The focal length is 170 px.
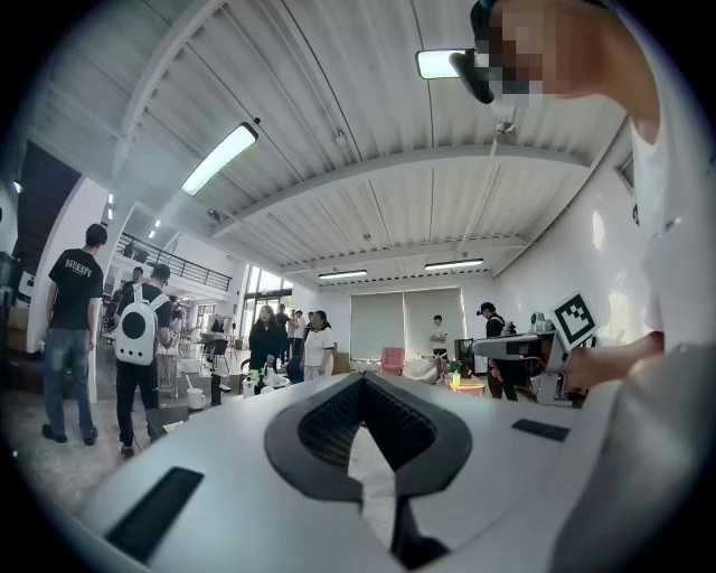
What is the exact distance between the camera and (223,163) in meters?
1.05

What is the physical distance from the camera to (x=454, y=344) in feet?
12.58

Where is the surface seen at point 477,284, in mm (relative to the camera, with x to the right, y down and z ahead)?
(3410, -105, 4356)

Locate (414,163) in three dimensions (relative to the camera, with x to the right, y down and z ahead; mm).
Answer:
(504, -1158, 1321)

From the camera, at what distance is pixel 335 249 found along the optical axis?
328.7 cm

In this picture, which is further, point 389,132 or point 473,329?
point 473,329

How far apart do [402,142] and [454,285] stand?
4224 millimetres

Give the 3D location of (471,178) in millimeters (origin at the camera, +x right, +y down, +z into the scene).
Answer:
(1294, -1280, 1548)

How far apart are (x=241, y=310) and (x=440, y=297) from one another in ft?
21.76

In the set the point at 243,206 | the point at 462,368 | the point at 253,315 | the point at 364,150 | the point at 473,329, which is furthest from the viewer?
the point at 253,315

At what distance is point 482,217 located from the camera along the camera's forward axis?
2183mm

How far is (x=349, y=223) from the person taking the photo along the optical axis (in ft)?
8.26

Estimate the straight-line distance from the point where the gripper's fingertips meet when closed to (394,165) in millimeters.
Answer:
1766

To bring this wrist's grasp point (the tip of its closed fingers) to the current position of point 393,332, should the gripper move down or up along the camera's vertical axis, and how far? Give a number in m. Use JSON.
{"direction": "down", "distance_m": 1.273}

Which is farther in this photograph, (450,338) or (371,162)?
(450,338)

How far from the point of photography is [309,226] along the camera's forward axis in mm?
2572

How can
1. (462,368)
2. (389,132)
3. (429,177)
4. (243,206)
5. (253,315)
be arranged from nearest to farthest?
(389,132) < (429,177) < (243,206) < (462,368) < (253,315)

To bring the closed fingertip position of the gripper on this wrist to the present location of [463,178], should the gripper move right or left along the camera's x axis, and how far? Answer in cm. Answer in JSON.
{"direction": "right", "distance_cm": 119.1}

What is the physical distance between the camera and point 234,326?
5.05m

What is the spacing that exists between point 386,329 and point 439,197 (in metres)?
3.88

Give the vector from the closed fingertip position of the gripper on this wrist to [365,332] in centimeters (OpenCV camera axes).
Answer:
(14.9, 131.9, 497.3)

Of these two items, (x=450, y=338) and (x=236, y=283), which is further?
(x=236, y=283)

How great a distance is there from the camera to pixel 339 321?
5.24 m

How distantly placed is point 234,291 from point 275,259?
3162mm

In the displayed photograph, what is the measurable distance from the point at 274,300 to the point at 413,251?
15.517 feet

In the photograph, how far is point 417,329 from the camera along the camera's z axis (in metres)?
4.71

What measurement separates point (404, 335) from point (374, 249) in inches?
110.25
